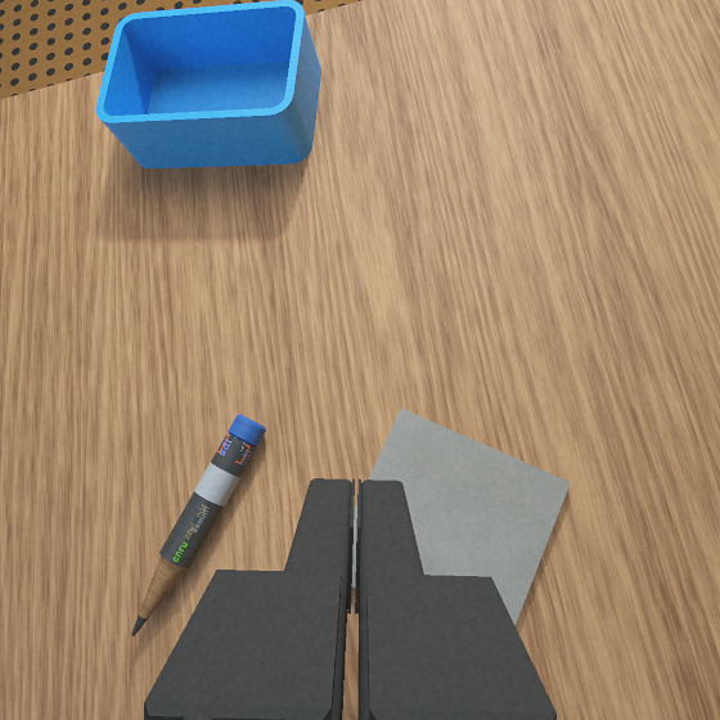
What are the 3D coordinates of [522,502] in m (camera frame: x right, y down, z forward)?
(0.058, 0.050, 0.200)

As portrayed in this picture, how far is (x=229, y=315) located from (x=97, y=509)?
0.10m

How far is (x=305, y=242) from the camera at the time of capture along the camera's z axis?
0.819ft

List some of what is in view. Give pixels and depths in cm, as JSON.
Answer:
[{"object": "tray", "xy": [212, 77], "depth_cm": 28.1}, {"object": "tile", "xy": [471, 505], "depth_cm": 20.2}, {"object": "marker", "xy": [202, 511], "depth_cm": 21.0}]

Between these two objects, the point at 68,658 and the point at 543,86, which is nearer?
the point at 68,658

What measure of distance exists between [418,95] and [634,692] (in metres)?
0.25

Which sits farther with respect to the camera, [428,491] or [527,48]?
[527,48]

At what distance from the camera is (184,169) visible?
0.27 m

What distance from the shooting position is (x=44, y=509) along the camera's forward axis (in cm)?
23.4

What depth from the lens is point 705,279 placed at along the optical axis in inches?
8.52

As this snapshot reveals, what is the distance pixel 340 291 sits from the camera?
240 millimetres

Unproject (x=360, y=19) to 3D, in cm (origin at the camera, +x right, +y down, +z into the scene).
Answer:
(0.0, -16.9, 28.0)

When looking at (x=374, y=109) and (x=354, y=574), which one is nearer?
(x=354, y=574)

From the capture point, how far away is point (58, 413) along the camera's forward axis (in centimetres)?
24.6

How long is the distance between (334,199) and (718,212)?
15.6cm

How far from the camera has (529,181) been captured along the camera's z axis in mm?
240

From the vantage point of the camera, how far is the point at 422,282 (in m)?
0.23

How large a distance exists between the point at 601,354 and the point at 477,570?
0.304 ft
